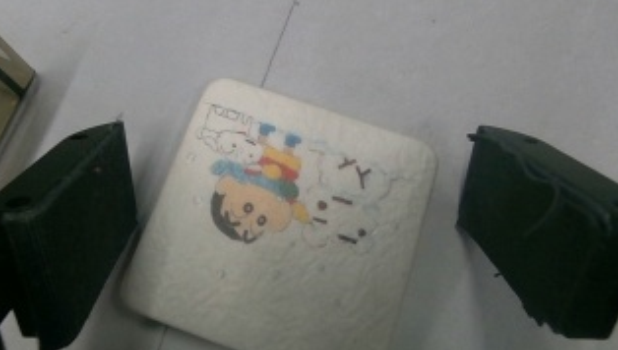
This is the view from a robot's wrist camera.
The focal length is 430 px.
(1) Tell me the distance between the camera and the spot at (420, 56). (in m) Leave out the unit.
Solution: 0.115
(2) Q: distance between the spot at (174, 231) and the spot at (420, 56)? (in m) Leave out the unit.
Solution: 0.076
(3) How far back from the lens is the spot at (445, 158)? (in m) Leave out the unit.
Solution: 0.107
(4) Does the camera see the spot at (205, 132) from a shorter distance than the spot at (87, 215)? Return a boolean.
Solution: False
